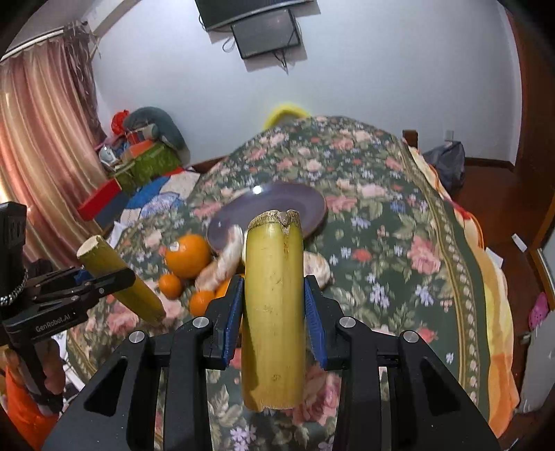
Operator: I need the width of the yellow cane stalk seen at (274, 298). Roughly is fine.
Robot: 3 cm.
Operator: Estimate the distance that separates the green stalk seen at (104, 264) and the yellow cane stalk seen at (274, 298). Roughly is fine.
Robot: 16 cm.
